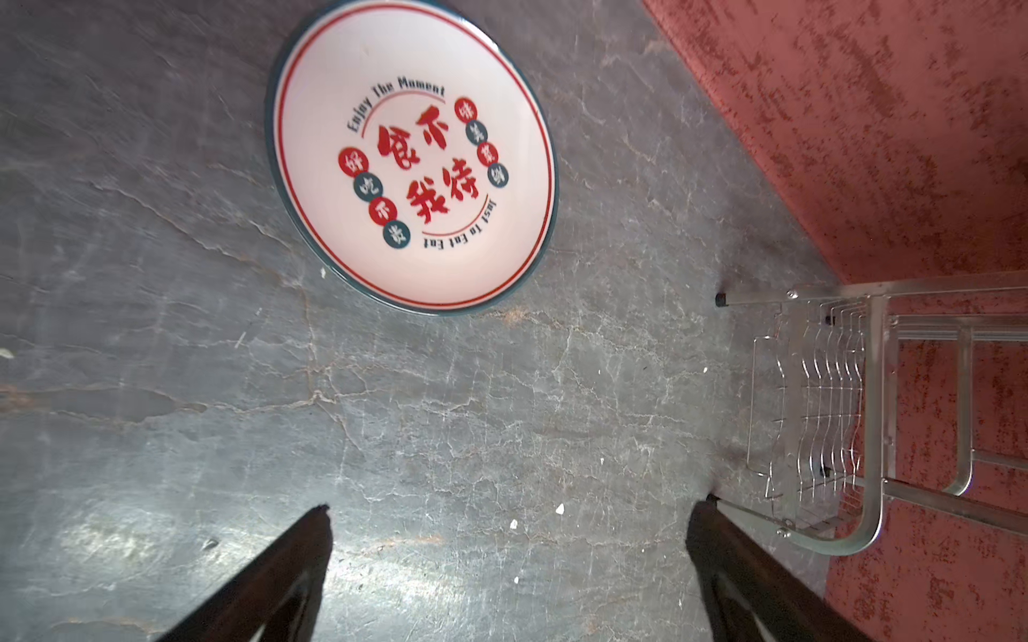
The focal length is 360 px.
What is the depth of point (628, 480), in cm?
36.9
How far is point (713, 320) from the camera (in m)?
0.445
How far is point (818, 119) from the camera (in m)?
0.441
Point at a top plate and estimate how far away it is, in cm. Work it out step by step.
Position in the image: (412, 148)
Endpoints: (272, 171), (550, 140)
Span in pixels = √((550 − 272)² + (171 − 140)²) = 280 px
Real span ≈ 19.6 cm
Depth = focal length × real span / span in pixels = 360 × 19.6 / 280 = 25.2 cm
